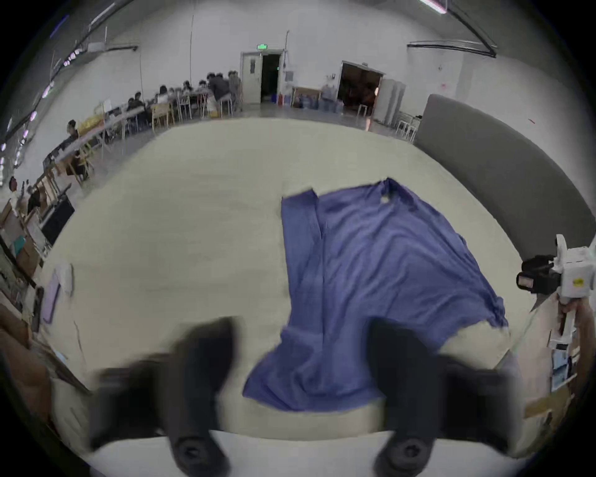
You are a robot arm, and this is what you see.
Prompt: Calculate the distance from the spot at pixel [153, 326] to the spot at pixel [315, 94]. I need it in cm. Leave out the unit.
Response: 678

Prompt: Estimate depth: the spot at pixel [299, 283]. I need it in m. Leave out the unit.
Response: 0.27

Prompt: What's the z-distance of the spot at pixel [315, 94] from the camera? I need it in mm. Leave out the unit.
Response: 4664

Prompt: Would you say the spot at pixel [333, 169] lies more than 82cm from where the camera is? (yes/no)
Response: No.

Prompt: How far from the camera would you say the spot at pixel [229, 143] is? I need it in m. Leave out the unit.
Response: 0.65

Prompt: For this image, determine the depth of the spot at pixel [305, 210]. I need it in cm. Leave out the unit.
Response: 37

